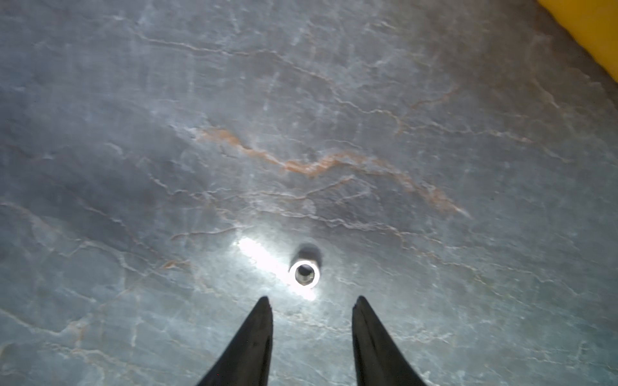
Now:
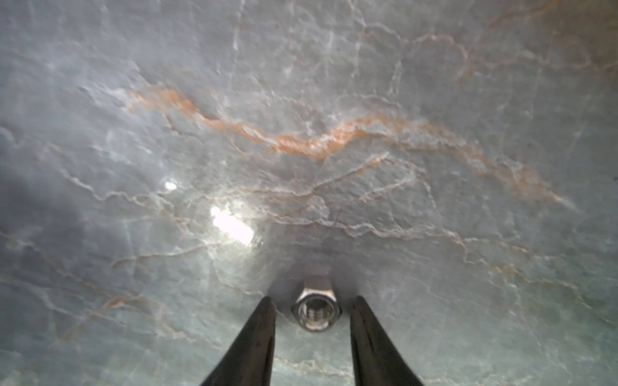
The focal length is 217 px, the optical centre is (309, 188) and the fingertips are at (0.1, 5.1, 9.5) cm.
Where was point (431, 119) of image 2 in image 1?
[379, 156]
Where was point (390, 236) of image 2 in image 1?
[354, 228]
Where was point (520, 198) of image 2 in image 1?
[435, 208]
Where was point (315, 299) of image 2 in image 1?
[304, 268]
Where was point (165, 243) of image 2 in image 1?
[208, 225]
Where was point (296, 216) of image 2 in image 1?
[295, 211]
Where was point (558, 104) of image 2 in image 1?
[453, 152]
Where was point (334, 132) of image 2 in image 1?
[321, 161]
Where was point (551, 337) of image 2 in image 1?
[461, 304]
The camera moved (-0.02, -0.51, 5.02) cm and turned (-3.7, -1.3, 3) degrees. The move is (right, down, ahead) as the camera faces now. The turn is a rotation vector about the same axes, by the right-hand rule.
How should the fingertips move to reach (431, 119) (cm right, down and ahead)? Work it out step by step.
In image 1: (379, 156)
Lens distortion: small
Without the rotation = (379, 156) rotated by (3.7, 1.3, -3) degrees = (383, 137)
Parallax in x = 383 - 431 = -48 px
Pixels from centre = 383 - 309 = 74 px
Depth = (focal length · move right - pixels from centre · move ahead) / parallax = (217 · (-0.02) - 74 · 5.02) / (-48) = (-4.34 - 371.48) / (-48) = -375.82 / (-48) = 7.8 cm
Right of the camera ≈ 4.4 cm
Down from the camera ≈ -2.3 cm
From the fingertips = (right, down, depth) - fingertips = (4.4, -2.3, 7.8) - (0.1, 5.1, 9.5) = (4.3, -7.4, -1.7) cm
Is that point where the fingertips would close? no
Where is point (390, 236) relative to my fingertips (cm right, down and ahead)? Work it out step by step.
In image 1: (354, 228)
Lens distortion: small
Without the rotation = (354, 228) rotated by (3.7, 1.3, -3) degrees = (360, 211)
Parallax in x = 360 - 390 = -30 px
Pixels from centre = 360 - 309 = 51 px
Depth = (focal length · move right - pixels from centre · move ahead) / parallax = (217 · (-0.02) - 51 · 5.02) / (-30) = (-4.34 - 256.02) / (-30) = -260.36 / (-30) = 8.7 cm
Right of the camera = (x - centre x) · depth / focal length = (390 - 309) · 8.7 / 217 = 3.2 cm
Down from the camera = (y - centre y) · depth / focal length = (236 - 188) · 8.7 / 217 = 1.9 cm
From the fingertips = (right, down, depth) - fingertips = (3.2, 1.9, 8.7) - (0.1, 5.1, 9.5) = (3.1, -3.2, -0.8) cm
Is that point where the fingertips would close? no
